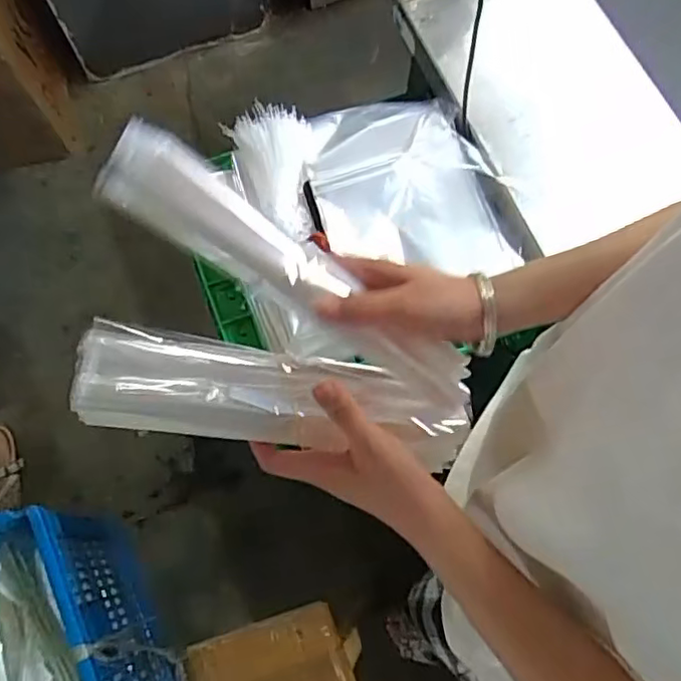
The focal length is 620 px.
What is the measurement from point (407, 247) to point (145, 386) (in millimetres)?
442

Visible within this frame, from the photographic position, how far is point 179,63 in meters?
1.643

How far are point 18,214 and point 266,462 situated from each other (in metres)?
1.308

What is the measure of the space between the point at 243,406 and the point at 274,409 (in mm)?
21

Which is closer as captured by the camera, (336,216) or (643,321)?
(643,321)

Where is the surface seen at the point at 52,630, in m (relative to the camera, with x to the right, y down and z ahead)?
(-0.467, 0.470, 1.004)

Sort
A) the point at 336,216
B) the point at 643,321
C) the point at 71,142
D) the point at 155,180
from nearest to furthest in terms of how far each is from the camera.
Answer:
1. the point at 643,321
2. the point at 155,180
3. the point at 336,216
4. the point at 71,142

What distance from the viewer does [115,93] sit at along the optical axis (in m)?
1.642

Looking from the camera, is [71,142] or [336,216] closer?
[336,216]

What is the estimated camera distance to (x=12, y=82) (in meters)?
1.412

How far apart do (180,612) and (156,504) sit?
0.749 ft

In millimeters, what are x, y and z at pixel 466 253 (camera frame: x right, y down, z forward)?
(151, -104, 743)

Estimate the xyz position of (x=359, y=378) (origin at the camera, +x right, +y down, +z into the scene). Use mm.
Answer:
(14, 28, 453)

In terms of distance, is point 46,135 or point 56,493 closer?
point 56,493

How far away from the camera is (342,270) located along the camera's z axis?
0.409 meters

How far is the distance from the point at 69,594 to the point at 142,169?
88.6 cm

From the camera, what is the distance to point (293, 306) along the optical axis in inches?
15.47

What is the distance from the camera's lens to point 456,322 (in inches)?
15.98

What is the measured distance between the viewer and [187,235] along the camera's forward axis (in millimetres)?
382

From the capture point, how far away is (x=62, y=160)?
5.354 ft

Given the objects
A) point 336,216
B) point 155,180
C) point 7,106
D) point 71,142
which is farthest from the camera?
point 71,142

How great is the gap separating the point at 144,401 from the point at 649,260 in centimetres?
30.5

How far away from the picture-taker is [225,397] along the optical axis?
406 millimetres
